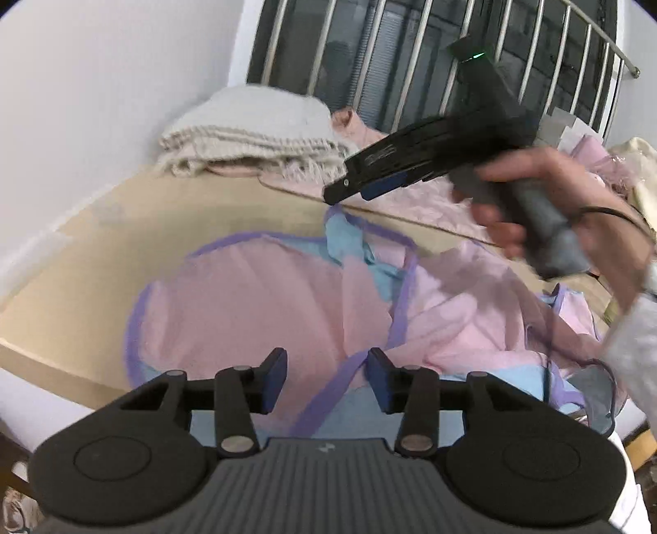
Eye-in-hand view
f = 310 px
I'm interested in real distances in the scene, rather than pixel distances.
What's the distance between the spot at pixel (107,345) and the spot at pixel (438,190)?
63.8 cm

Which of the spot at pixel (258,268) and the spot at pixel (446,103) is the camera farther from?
the spot at pixel (446,103)

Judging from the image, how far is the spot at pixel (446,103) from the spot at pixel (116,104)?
87.2 cm

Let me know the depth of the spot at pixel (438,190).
61.4 cm

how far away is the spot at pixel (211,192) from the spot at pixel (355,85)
64.5 cm

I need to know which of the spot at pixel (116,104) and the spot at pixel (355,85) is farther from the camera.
the spot at pixel (355,85)

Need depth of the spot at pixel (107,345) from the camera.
15.6 cm

